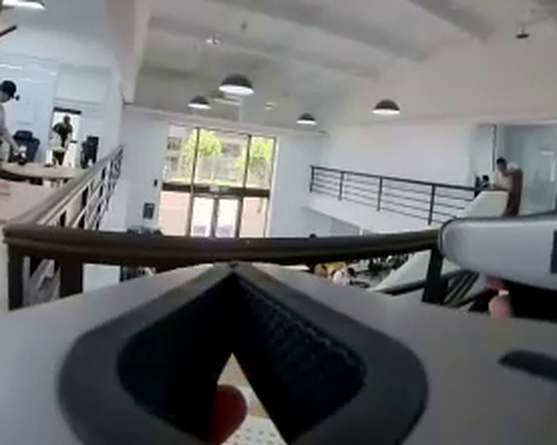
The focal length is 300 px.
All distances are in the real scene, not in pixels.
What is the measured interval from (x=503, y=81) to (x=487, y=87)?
1.061 ft

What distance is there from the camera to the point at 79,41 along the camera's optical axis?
3813mm

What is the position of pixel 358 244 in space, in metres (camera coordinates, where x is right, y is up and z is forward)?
(0.290, -0.085, 1.141)

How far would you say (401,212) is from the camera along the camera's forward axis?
6.721m

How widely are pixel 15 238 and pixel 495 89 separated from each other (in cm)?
680.5

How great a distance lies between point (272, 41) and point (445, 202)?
16.349 ft

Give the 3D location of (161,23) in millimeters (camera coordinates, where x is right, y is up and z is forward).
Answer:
(-2193, 3695, 4599)

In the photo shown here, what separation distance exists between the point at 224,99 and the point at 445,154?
16.888 feet

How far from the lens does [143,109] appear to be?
633.0 centimetres

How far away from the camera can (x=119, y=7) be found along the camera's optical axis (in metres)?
1.489

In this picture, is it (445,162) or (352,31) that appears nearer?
(352,31)

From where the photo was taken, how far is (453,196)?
615.7 cm

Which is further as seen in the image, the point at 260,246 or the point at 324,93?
the point at 324,93

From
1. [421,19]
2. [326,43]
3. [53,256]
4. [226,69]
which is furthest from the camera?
[226,69]

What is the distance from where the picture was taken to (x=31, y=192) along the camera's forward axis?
183.6 centimetres

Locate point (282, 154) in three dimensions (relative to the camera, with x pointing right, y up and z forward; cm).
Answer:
(11.4, 158.3, 706.9)

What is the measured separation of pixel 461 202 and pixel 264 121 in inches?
184.47

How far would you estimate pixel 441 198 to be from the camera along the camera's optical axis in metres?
6.292

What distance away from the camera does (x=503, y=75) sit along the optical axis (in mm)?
4686

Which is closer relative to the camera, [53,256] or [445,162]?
[53,256]

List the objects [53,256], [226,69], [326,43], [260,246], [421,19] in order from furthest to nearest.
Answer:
1. [226,69]
2. [326,43]
3. [421,19]
4. [260,246]
5. [53,256]

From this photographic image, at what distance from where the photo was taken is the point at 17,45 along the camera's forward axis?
10.689 feet

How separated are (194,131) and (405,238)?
21.100 feet
